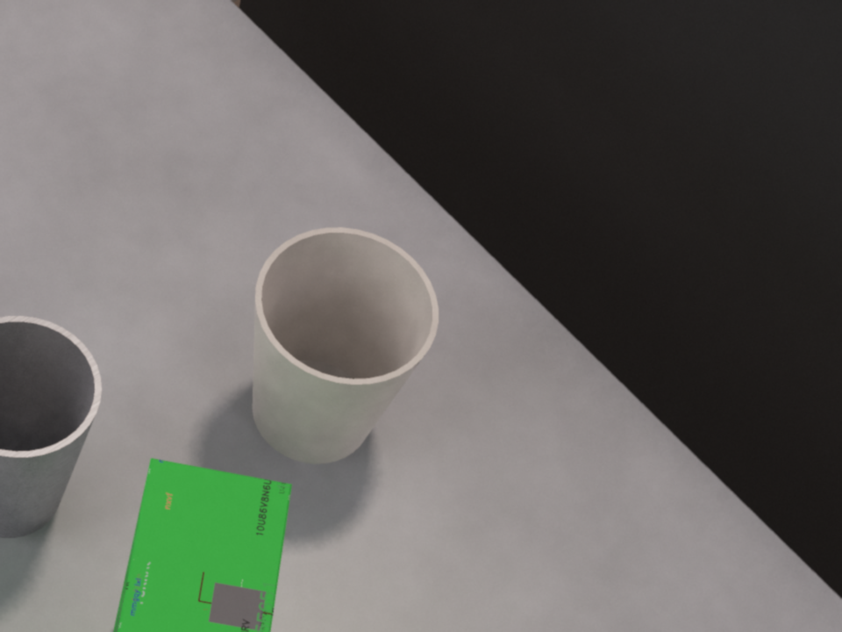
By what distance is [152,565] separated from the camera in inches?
32.86

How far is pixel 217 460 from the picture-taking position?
1059mm

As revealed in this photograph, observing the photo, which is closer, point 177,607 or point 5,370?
point 177,607

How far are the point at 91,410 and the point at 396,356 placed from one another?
176 millimetres

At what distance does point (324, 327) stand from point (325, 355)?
0.070 feet

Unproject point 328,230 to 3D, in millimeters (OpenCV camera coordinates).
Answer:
(-45, -42, 1024)

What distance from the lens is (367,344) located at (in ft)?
3.527

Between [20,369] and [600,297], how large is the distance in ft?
1.570

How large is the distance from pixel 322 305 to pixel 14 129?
210 mm

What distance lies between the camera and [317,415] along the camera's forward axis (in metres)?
1.015

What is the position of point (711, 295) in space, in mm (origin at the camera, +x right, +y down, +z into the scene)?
(176, -12, 1272)

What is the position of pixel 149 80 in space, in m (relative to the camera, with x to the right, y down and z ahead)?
(-0.152, -0.132, 1.180)

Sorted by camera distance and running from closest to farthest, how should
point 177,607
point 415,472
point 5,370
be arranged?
point 177,607
point 5,370
point 415,472

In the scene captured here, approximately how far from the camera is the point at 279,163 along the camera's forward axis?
116.7 centimetres

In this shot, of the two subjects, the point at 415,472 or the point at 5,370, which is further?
the point at 415,472

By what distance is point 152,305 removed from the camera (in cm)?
110.0

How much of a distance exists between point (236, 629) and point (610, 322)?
582mm

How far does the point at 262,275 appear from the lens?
1.001 metres

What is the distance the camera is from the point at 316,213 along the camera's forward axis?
115.4 centimetres

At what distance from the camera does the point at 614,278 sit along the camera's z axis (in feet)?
4.380

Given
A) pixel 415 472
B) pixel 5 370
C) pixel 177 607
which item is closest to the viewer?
pixel 177 607

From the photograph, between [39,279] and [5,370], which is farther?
[39,279]

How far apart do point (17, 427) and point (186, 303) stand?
0.413 feet
